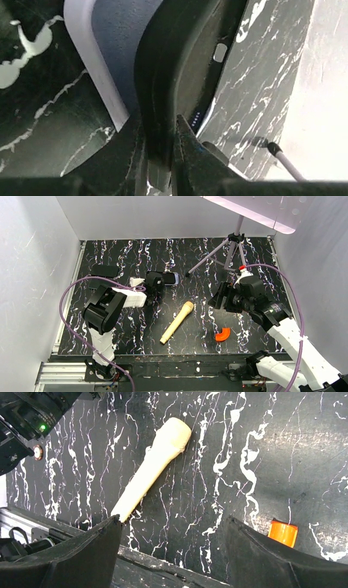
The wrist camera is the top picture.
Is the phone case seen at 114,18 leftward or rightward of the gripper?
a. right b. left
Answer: b
